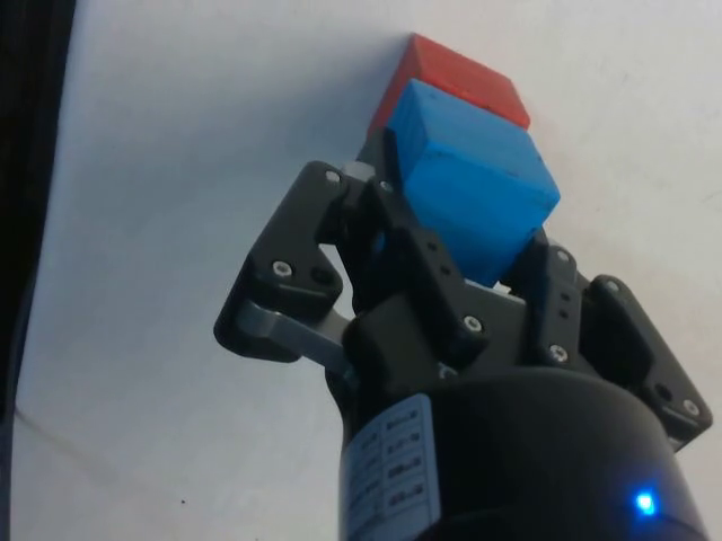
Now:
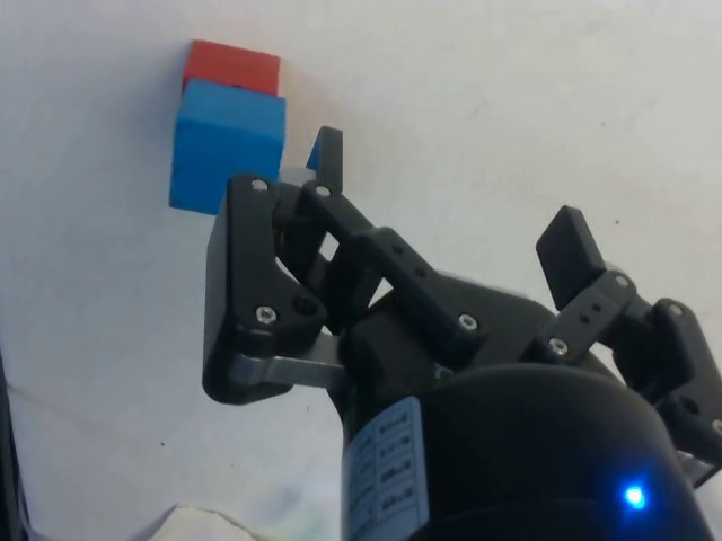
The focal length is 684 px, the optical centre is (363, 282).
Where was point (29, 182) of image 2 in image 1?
[135, 164]
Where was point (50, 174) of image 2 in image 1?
[165, 160]
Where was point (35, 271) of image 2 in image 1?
[102, 273]
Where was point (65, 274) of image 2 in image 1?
[139, 285]
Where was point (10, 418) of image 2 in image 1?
[6, 440]
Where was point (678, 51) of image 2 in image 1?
out of view
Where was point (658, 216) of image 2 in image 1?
out of view
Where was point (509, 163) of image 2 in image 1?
[721, 265]
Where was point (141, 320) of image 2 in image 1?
[211, 357]
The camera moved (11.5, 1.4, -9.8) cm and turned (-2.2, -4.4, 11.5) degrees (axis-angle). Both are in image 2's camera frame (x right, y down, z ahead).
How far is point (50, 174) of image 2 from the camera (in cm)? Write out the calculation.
Same point in image 1: (165, 160)
Lens distortion: small
Without the rotation = (165, 160) rotated by (2.2, 4.4, -11.5) degrees = (197, 172)
Shift in x = 197 - 50 = 147 px
Pixels from centre = 197 - 363 = -166 px
Depth = (focal length * move right - pixels from centre * move ahead) / shift = (684 * 11.5 - (-166) * (-9.8)) / 147 = (7866 - 1626.8) / 147 = 6239.2 / 147 = 42.4 cm
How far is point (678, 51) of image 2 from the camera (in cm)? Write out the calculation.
Same point in image 1: out of view, so can't triangulate
Depth ≈ 40.9 cm
